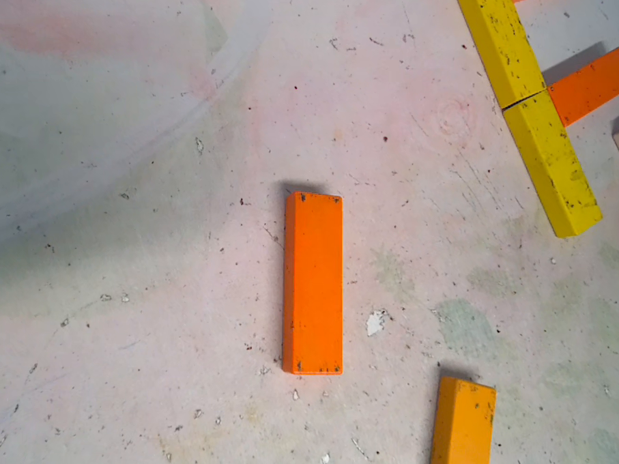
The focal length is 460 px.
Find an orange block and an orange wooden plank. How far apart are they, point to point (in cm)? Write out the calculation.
Orange block: at (311, 294), depth ≈ 23.7 cm
Orange wooden plank: at (607, 78), depth ≈ 32.5 cm
Gap across the image ≈ 25.7 cm
Depth gap = 32.5 - 23.7 = 8.8 cm
Total distance = sqrt(gap across the image^2 + depth gap^2) = sqrt(25.7^2 + 8.8^2) = 27.2 cm
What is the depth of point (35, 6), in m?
0.229
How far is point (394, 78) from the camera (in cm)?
28.7
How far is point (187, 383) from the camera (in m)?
0.227
